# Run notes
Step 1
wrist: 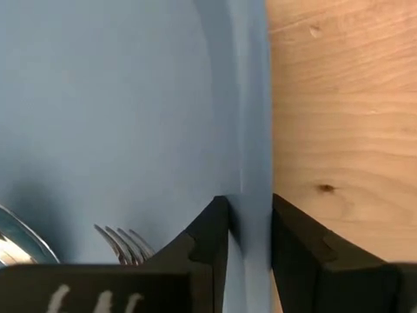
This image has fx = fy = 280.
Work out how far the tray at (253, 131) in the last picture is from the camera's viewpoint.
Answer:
9.5cm
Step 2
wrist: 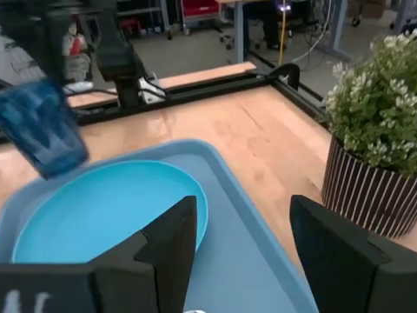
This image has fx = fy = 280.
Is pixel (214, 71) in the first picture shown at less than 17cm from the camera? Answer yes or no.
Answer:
yes
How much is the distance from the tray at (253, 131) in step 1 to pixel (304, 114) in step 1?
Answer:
1.8cm
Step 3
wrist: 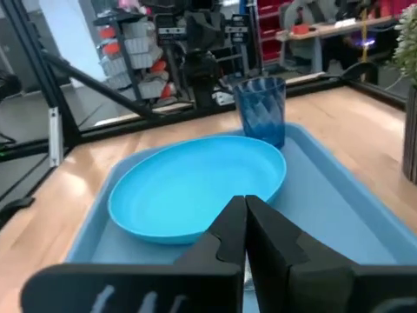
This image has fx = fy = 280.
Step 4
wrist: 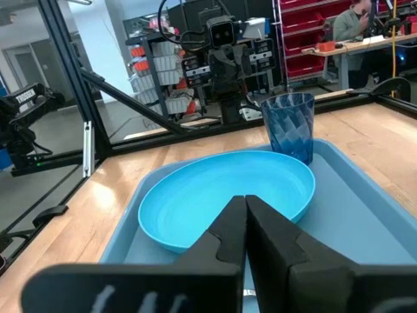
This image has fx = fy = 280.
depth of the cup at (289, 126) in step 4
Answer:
43.3cm
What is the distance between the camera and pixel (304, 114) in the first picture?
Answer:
9.2cm
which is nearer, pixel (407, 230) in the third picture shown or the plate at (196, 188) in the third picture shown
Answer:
pixel (407, 230) in the third picture shown
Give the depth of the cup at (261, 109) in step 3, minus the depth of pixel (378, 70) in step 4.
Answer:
-239.5cm
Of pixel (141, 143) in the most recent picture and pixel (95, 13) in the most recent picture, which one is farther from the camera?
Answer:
pixel (95, 13) in the most recent picture
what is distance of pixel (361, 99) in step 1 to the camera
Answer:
8.6cm
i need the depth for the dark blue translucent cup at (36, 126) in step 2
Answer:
35.0cm
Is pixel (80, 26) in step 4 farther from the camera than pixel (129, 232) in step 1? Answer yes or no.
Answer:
yes
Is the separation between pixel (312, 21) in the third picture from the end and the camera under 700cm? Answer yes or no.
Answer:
yes
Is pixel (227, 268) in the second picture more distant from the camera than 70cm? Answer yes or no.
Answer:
no
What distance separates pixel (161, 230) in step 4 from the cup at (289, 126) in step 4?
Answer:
24.5cm
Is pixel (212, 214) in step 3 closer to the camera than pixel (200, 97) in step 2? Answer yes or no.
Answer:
yes
